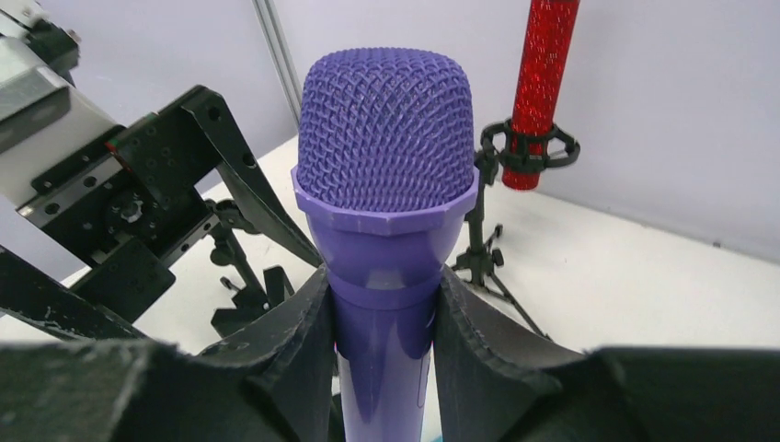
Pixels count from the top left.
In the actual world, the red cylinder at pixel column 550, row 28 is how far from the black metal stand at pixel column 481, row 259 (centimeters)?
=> 23.0
